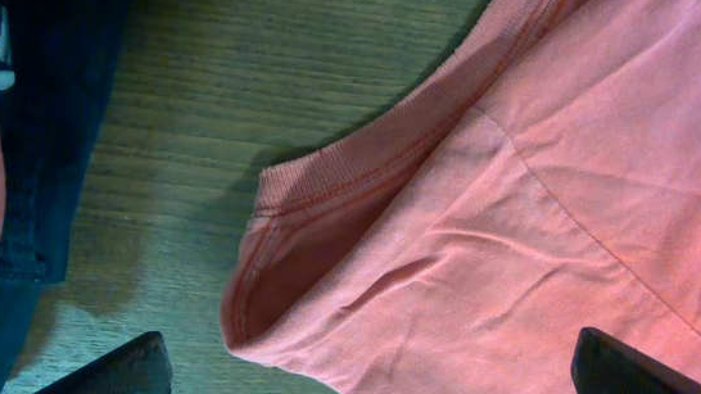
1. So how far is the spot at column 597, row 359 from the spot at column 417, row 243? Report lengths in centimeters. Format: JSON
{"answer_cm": 8.3}
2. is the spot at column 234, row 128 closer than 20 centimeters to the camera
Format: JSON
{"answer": true}
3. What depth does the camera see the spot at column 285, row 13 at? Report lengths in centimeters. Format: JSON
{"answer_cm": 14.5}
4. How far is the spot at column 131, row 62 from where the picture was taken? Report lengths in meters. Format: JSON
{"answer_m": 0.145}
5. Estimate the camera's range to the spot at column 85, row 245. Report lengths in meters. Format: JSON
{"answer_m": 0.155}
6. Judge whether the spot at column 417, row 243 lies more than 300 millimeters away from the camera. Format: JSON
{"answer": false}
